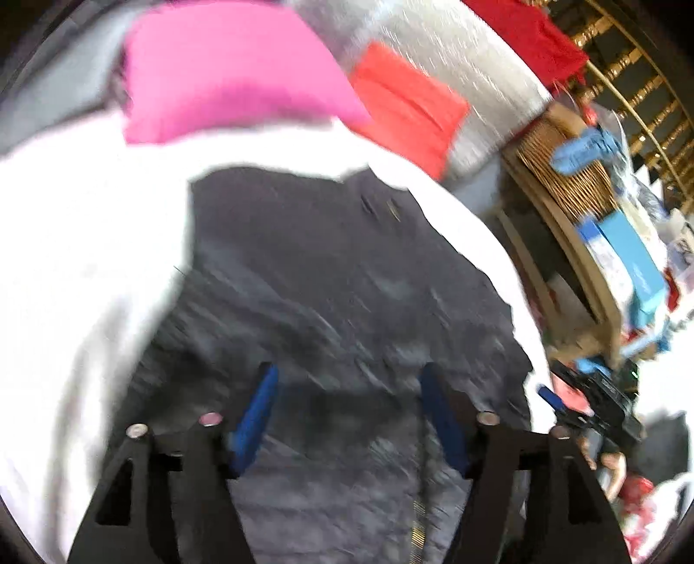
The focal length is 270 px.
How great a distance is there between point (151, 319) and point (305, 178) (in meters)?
0.24

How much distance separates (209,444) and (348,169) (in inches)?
16.60

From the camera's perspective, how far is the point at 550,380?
52.6 centimetres

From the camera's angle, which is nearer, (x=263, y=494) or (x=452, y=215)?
(x=263, y=494)

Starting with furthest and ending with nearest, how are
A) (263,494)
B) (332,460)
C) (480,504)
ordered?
(332,460) → (263,494) → (480,504)

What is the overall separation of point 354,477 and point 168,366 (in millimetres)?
150

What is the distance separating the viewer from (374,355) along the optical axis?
22.1 centimetres

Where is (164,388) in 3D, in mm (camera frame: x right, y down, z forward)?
(-110, 54, 125)

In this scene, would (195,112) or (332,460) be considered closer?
(332,460)

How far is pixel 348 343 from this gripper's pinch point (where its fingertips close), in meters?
0.08

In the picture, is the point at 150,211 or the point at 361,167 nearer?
the point at 150,211

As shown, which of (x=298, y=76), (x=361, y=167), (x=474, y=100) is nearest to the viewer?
(x=298, y=76)

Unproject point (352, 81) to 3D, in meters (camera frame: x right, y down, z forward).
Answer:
(0.013, -0.604, 0.562)

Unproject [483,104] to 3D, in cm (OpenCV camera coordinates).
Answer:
(48.6, -69.0, 67.0)

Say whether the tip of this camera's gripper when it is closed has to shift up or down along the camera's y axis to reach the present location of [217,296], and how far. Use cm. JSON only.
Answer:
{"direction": "up", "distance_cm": 3.6}

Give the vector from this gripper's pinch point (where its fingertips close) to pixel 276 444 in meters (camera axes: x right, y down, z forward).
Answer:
(-0.047, 0.062, 0.022)

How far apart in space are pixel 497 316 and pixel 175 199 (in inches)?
17.40

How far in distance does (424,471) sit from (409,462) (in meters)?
0.02

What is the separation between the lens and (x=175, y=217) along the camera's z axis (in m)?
0.20

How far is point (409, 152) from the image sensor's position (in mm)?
647

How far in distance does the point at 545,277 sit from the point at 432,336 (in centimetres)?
87.4

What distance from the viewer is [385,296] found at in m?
0.25

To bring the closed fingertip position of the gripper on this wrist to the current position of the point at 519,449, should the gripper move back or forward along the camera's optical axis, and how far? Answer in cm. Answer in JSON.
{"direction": "back", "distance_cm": 7.4}

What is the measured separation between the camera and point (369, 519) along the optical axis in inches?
5.91

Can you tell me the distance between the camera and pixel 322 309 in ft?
0.65

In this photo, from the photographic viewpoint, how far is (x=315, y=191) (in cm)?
30.4

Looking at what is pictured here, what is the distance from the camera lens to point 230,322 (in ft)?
0.53
